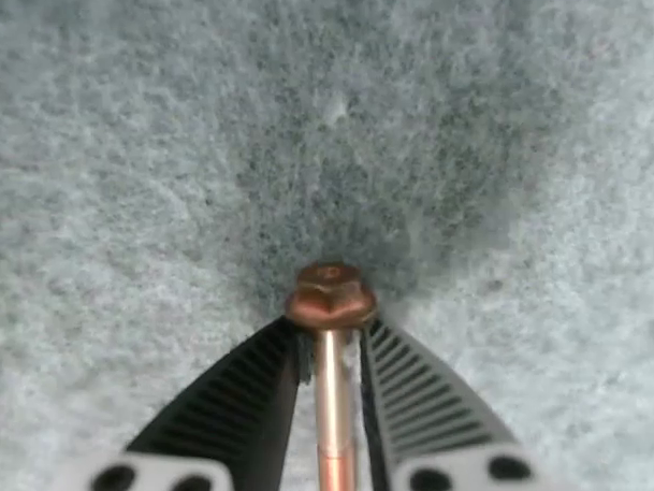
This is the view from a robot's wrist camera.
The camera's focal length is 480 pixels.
Estimate how far from the lens the grey felt tabletop at x=119, y=154 is. (in cm)
Answer: approximately 10.4 centimeters
Give me the difference in range between the surface at x=245, y=315 and the surface at x=124, y=34, the first being farther. (in cm)
Answer: approximately 2.1 centimeters
What's the camera depth reading for the surface at x=74, y=365 (cm)?
Answer: approximately 11.6 centimeters
